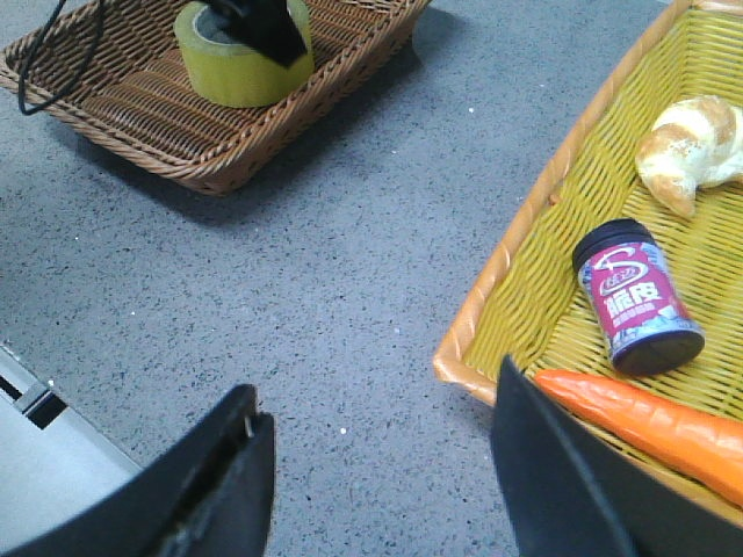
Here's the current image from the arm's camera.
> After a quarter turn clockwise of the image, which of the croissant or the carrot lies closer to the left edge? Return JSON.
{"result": "the carrot"}
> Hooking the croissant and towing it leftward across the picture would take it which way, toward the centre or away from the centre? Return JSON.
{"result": "toward the centre"}
